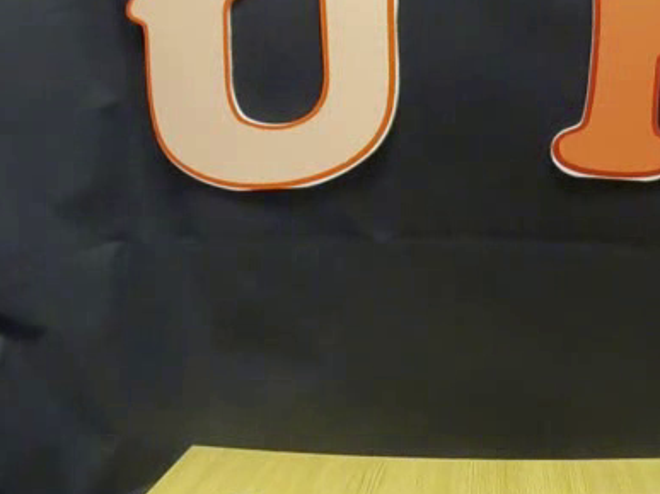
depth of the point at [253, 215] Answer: 54.6 cm
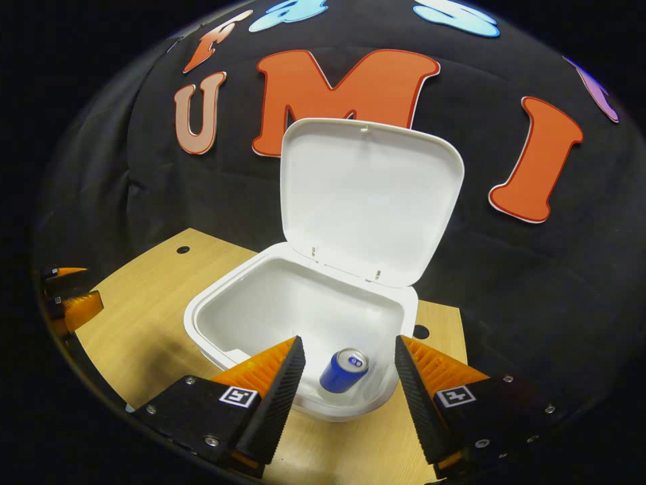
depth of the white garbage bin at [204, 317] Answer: 18.6 cm
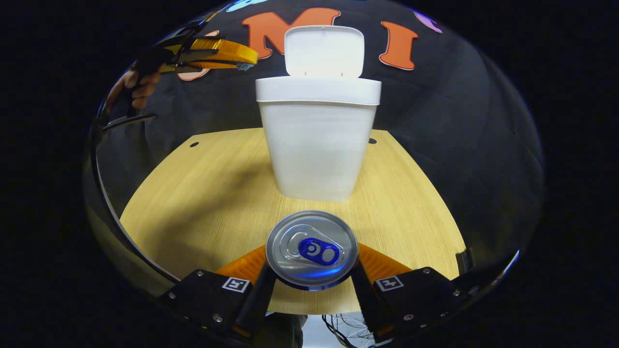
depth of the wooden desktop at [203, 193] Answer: 35.0 cm
